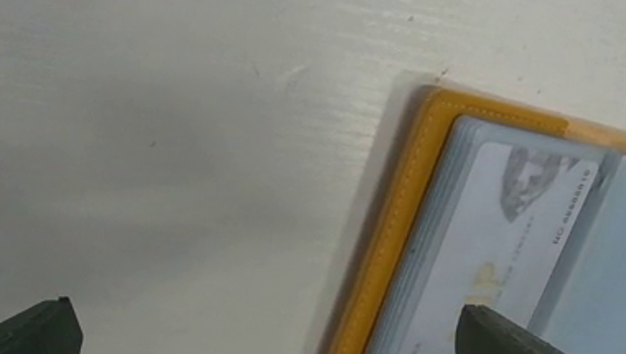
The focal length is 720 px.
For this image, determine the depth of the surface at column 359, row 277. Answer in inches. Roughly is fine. Approx. 8 in
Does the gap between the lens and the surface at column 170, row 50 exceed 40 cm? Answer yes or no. No
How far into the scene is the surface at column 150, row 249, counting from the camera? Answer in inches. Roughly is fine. Approx. 7 in
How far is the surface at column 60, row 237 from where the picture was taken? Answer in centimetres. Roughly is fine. Approx. 16 cm
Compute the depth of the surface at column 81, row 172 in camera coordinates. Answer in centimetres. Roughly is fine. Approx. 16 cm
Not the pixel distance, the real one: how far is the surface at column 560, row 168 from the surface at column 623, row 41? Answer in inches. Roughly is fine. Approx. 2 in
